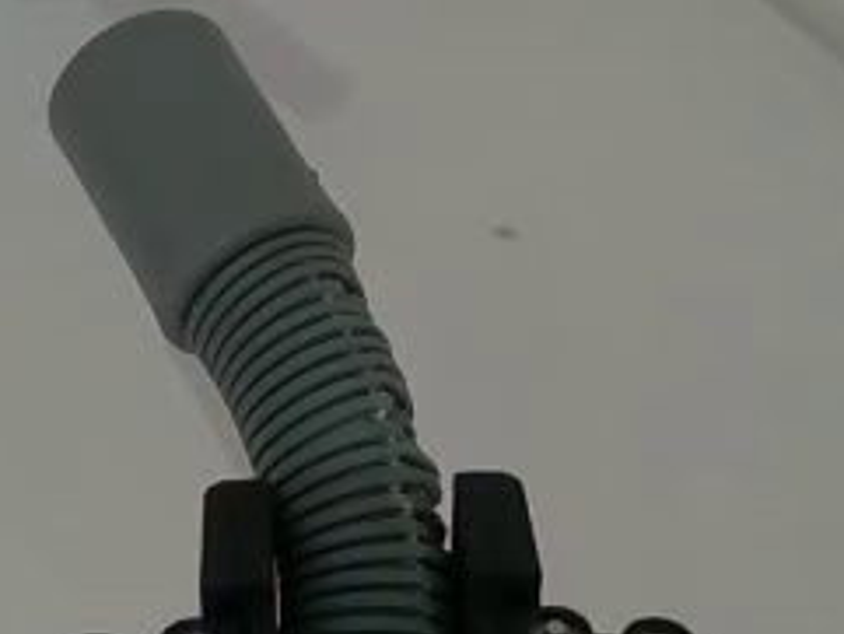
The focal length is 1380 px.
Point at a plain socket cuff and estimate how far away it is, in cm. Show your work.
Pixel: (173, 155)
Edges: (106, 219), (273, 109)
Size in pixels = √((273 − 106)² + (219 − 109)²) = 200 px
Real size ≈ 2.6 cm
Depth = focal length × real size ÷ size in pixels = 1380 × 2.6 ÷ 200 = 17.9 cm
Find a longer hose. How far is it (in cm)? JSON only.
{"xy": [323, 436], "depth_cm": 16.4}
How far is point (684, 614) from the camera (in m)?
0.271
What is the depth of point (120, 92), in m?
0.178
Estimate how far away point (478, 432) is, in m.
0.294
